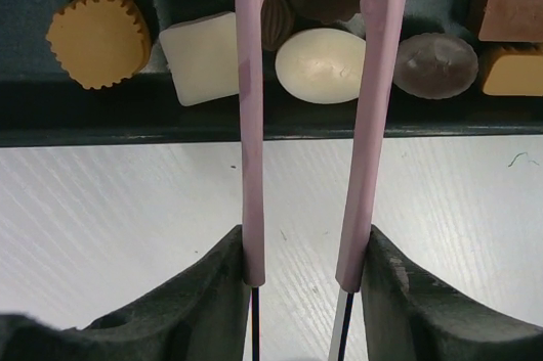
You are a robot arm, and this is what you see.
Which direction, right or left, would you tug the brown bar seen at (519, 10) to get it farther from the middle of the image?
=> right
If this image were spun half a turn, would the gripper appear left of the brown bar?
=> no
